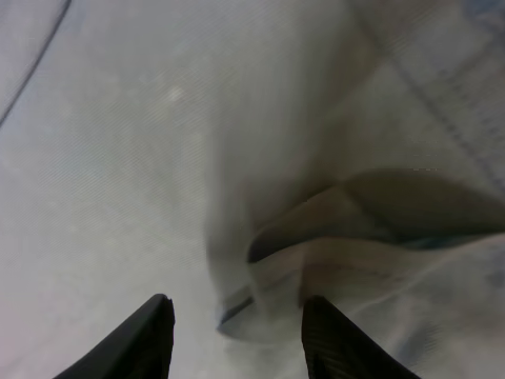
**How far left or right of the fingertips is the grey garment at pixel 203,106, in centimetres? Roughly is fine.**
Left by 1 cm

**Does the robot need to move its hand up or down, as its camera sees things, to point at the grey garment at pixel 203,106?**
Up

